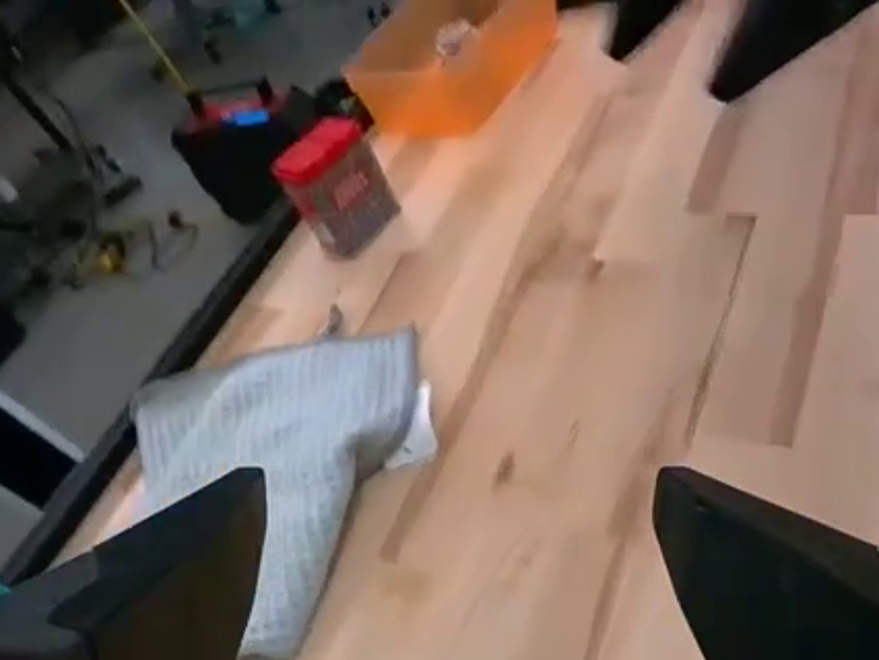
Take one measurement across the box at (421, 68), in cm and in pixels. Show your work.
Real size ≈ 16.9 cm
Edge pixels: (345, 68), (533, 68)
Apparent size = 533 − 345 = 188 px
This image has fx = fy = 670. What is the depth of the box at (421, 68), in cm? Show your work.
Depth = focal length × real size / apparent size = 670 × 16.9 / 188 = 60.2 cm
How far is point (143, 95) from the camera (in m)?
3.97
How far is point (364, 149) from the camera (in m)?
0.50
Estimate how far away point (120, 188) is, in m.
3.21
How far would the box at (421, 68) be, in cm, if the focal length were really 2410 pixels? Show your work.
Depth = focal length × real size / apparent size = 2410 × 16.9 / 188 = 216.6 cm
